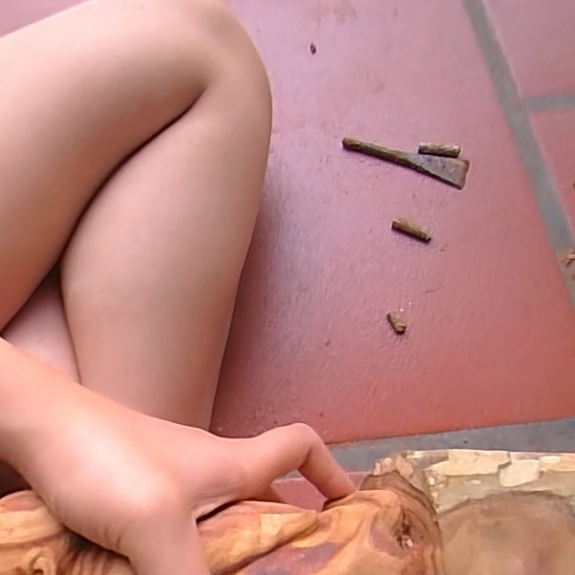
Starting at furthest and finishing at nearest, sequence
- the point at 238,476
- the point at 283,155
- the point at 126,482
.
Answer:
the point at 283,155, the point at 238,476, the point at 126,482

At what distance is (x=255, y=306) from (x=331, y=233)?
8.1 centimetres

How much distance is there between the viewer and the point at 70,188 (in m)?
0.288

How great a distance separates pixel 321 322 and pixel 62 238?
17.3 cm

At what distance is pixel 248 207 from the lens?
320mm

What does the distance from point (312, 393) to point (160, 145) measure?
0.181m

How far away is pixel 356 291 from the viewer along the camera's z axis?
0.385m

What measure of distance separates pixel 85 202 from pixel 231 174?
0.081 meters

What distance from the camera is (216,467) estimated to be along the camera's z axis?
0.689ft

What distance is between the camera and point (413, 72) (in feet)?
1.621

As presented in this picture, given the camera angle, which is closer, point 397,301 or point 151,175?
point 151,175

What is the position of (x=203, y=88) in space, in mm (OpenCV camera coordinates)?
(-47, -111, 305)

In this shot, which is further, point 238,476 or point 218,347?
point 218,347

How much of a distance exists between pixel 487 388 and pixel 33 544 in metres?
0.274

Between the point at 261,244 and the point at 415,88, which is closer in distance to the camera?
the point at 261,244

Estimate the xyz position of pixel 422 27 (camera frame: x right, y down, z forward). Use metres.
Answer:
(0.130, -0.249, 0.523)

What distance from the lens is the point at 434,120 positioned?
0.460 m

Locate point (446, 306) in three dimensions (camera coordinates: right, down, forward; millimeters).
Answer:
(111, 13, 380)

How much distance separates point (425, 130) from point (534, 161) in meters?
0.091

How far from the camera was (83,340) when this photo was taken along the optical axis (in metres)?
0.281

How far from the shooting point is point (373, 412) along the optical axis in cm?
34.8

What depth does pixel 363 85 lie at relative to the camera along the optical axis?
0.492 m

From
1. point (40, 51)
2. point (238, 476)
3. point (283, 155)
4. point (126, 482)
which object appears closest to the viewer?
point (126, 482)
